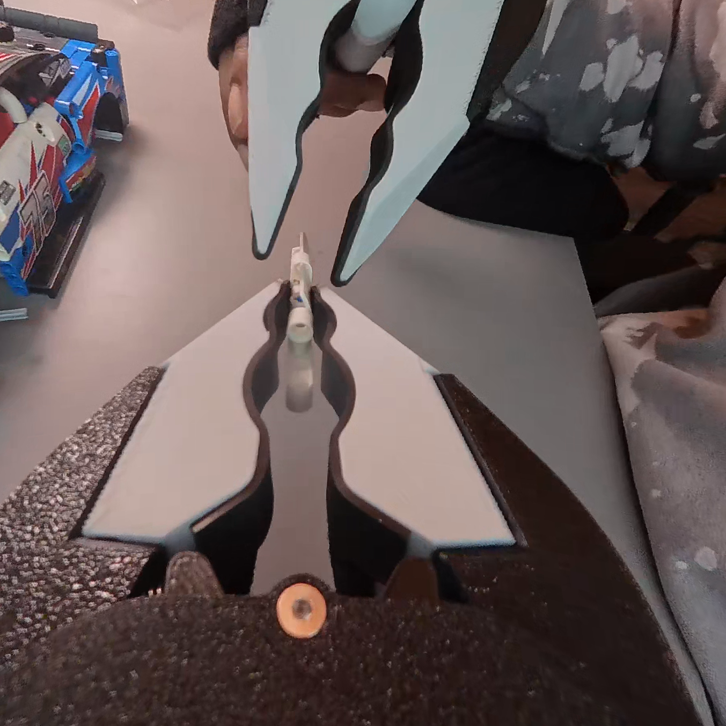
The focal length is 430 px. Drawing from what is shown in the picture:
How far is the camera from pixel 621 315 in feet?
0.984

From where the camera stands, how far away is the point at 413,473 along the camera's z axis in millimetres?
77

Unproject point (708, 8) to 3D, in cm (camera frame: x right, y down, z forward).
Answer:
(20.0, -20.9, 27.0)

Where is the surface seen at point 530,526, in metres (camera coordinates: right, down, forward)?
(0.025, 0.024, 0.072)

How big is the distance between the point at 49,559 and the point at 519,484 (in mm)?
73

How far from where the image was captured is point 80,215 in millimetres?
219

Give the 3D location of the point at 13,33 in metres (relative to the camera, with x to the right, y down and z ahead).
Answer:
(-0.204, -0.193, 0.214)

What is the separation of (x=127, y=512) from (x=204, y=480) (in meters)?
0.012

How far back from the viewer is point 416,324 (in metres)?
0.252

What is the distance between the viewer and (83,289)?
20.4 centimetres

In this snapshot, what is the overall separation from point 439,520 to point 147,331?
18.2 centimetres

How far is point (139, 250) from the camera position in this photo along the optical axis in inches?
8.91

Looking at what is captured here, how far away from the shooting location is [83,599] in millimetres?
54

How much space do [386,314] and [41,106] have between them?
8.57 inches

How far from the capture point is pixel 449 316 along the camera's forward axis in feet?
0.863

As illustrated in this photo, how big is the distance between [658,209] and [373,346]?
76.5cm

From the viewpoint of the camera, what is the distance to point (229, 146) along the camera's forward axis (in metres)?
0.297

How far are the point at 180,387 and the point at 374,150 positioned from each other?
10.1 centimetres
